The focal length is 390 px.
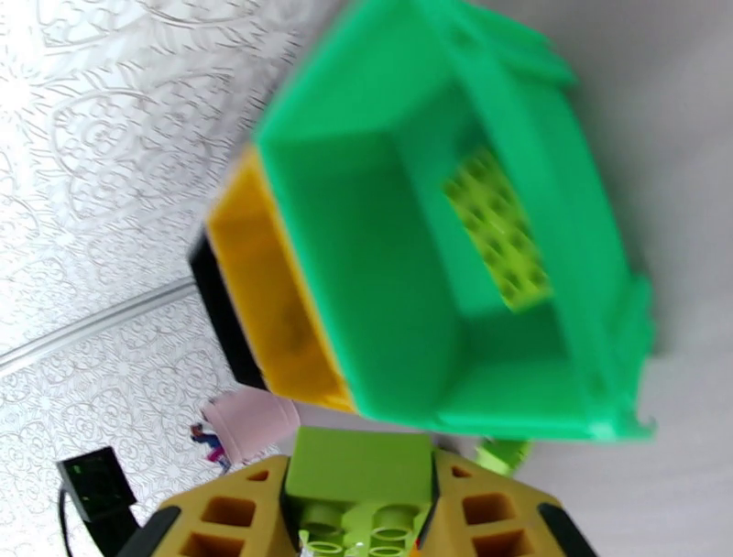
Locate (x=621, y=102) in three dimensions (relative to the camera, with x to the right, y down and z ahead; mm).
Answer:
(98, -69, 107)

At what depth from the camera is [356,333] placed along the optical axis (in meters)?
0.168

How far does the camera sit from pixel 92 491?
152mm

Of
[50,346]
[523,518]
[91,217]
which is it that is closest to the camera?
[523,518]

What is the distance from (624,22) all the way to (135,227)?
520mm

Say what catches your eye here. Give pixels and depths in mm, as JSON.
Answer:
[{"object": "black bin", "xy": [213, 291], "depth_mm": 362}]

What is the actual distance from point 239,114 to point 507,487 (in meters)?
0.363

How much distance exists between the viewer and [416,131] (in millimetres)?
190

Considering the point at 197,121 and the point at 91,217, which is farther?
the point at 91,217

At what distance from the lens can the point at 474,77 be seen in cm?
7.7

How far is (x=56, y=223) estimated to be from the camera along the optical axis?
30.4 centimetres

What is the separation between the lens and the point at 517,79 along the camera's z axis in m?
0.088

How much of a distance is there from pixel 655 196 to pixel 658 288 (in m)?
0.037

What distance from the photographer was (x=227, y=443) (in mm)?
433

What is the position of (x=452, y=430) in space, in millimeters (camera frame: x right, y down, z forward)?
(45, 75, 182)

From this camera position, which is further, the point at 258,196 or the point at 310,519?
the point at 258,196

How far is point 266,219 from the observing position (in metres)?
0.283
